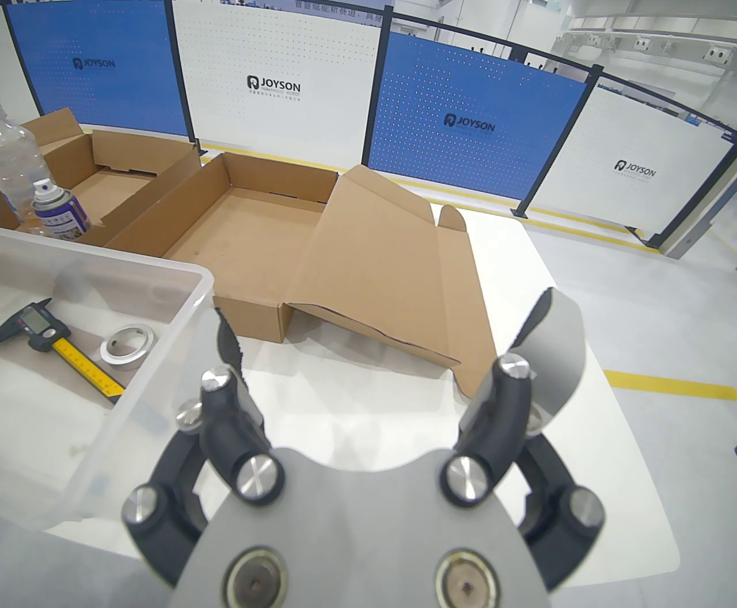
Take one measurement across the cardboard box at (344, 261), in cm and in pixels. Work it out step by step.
Physical size ≈ 48.0 cm
Edge pixels: (148, 210), (482, 298)
Apparent size = √((482 - 148)² + (298 - 210)²) = 345 px
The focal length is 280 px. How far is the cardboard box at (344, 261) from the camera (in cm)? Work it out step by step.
Depth = focal length × physical size / apparent size = 280 × 48.0 / 345 = 39.0 cm
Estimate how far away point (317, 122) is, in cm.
217.5
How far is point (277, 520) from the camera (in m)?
0.052
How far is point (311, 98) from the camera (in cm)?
205.4
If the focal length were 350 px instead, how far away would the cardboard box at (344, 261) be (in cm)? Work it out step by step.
Depth = focal length × physical size / apparent size = 350 × 48.0 / 345 = 48.7 cm
